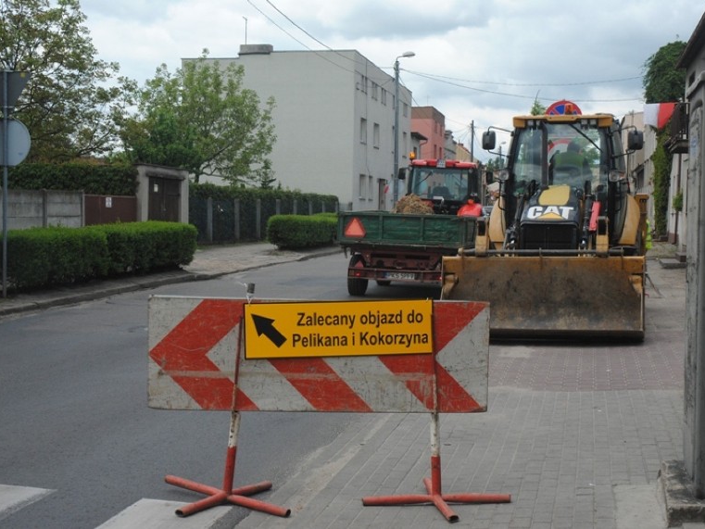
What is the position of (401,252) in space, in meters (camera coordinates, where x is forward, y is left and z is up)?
(16.31, -0.85, 0.21)

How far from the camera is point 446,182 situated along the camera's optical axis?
2165 centimetres

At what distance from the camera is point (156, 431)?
7293 millimetres

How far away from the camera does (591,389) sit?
8.74 meters

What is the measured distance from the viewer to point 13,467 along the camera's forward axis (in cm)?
619

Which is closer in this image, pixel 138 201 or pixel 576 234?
pixel 576 234

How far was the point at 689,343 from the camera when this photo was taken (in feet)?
16.0

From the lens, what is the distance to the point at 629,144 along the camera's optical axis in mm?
12733

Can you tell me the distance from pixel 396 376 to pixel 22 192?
60.4 ft

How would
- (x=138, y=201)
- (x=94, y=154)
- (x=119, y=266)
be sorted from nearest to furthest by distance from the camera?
(x=119, y=266)
(x=138, y=201)
(x=94, y=154)

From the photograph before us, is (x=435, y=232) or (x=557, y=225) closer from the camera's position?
(x=557, y=225)

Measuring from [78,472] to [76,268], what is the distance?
38.0 ft

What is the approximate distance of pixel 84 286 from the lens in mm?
17653

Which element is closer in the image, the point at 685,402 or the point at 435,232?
the point at 685,402

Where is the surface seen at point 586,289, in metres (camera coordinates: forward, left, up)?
(11.66, -2.91, -0.31)

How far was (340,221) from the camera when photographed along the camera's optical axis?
54.3ft

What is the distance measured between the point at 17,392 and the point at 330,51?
47.7 metres

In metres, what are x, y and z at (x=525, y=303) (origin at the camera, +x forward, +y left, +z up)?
(11.85, -2.18, -0.49)

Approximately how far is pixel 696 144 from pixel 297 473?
320 cm

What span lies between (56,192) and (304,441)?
58.7 ft

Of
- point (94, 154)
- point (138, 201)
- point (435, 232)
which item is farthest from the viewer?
point (94, 154)

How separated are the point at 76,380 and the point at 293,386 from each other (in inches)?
179

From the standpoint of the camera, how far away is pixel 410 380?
5.39 metres
